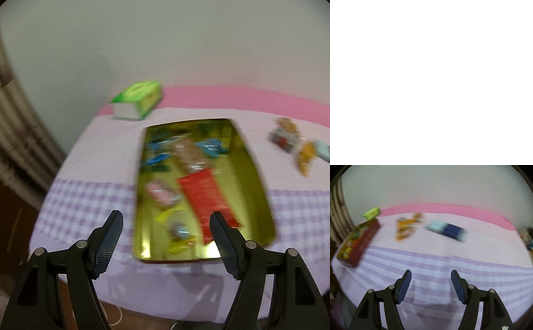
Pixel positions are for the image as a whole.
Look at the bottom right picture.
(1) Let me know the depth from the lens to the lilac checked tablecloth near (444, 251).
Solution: approx. 19 centimetres
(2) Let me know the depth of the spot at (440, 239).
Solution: approx. 22 centimetres
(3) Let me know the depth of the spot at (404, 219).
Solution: approx. 27 centimetres
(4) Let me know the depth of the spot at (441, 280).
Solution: approx. 15 centimetres
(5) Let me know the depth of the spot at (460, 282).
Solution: approx. 8 centimetres
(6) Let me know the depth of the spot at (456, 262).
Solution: approx. 17 centimetres
